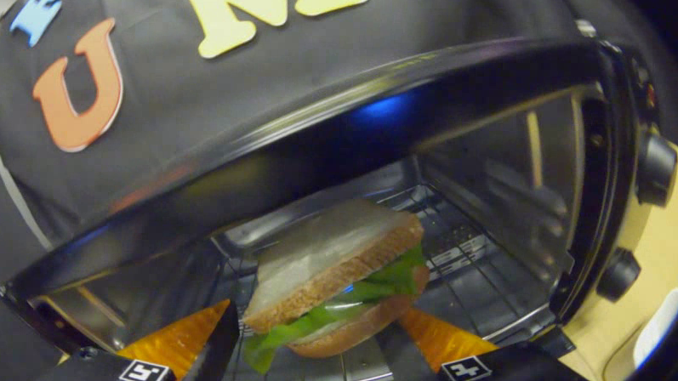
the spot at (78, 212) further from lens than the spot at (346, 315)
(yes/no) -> Yes
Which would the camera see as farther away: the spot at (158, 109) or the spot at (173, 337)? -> The spot at (158, 109)
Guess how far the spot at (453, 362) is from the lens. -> Approximately 7.1 centimetres
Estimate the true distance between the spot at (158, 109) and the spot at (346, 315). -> Approximately 53.2 centimetres
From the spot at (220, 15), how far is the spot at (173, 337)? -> Approximately 55.6 centimetres
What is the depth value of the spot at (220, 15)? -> Approximately 38.0 centimetres
